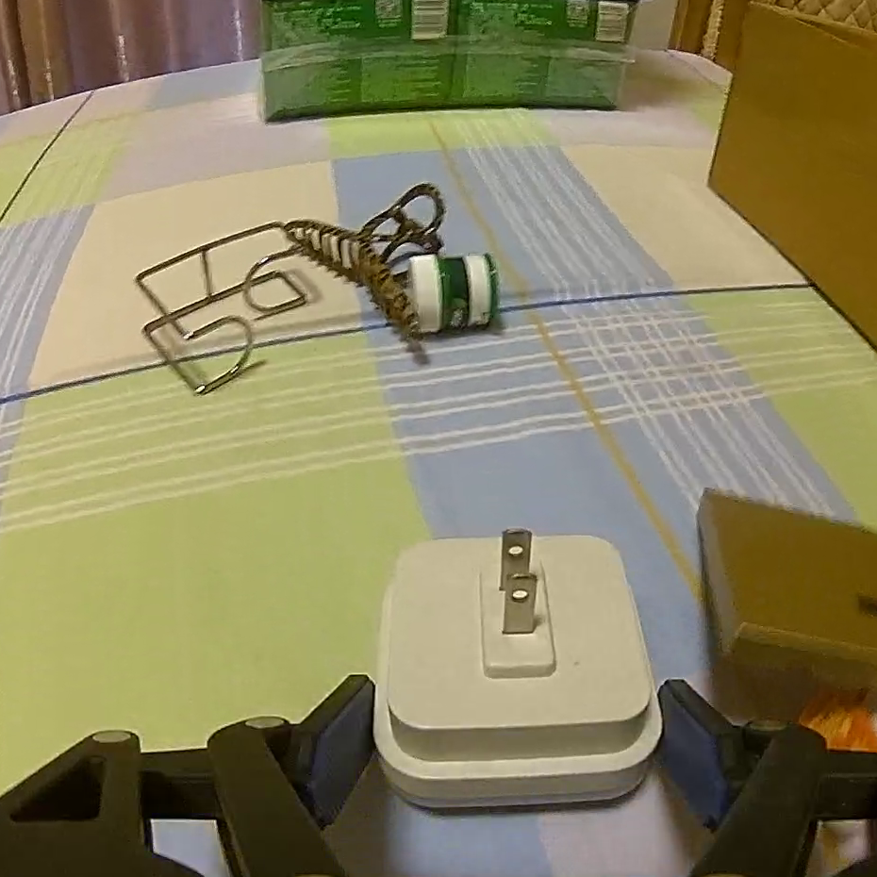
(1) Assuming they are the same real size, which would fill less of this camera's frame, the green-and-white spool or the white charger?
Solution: The green-and-white spool
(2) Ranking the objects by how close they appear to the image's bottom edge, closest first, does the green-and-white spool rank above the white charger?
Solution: No
